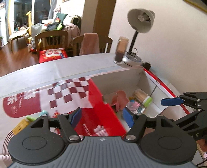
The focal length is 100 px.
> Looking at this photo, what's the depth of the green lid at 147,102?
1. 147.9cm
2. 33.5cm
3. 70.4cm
2.
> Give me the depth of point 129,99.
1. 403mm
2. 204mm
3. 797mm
1.
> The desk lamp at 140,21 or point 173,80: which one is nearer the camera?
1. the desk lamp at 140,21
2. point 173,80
1.
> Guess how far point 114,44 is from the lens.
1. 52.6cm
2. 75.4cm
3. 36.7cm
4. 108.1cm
4.
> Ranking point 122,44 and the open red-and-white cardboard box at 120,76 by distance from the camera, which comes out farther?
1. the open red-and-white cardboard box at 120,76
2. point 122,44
2.
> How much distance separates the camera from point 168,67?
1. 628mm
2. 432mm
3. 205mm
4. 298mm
1.
